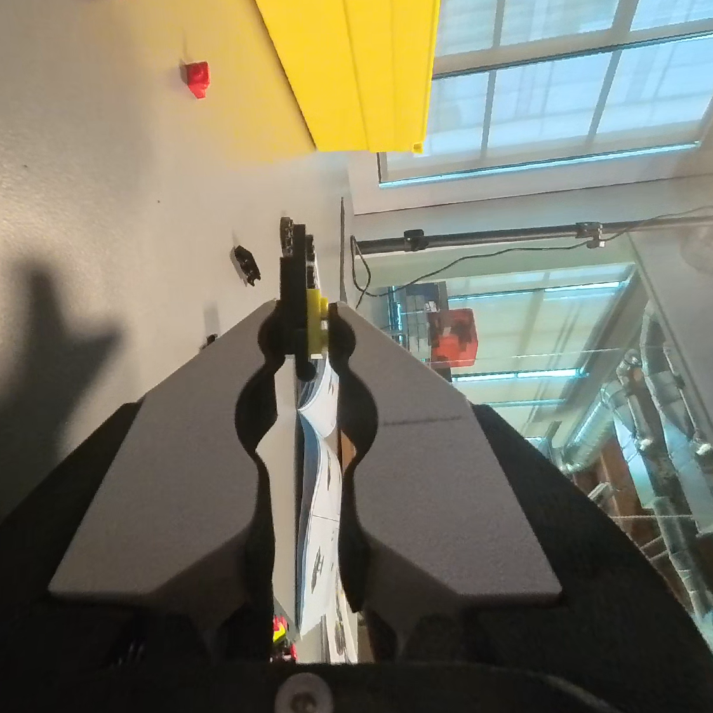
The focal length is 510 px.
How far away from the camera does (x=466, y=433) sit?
0.091 meters

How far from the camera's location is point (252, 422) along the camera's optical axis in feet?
0.326

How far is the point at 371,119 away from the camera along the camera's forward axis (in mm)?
429

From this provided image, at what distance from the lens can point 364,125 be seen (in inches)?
17.37

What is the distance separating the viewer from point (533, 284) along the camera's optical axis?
15.428 feet

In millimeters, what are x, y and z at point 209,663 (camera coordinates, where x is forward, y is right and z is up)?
(53, -16, -32)

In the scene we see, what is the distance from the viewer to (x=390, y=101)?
1.310 ft

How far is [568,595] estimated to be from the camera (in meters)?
0.067

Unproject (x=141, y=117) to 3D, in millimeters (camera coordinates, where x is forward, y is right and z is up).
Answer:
(142, -63, 70)

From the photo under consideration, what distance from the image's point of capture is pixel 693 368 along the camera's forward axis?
312.8 cm

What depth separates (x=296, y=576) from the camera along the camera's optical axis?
301mm
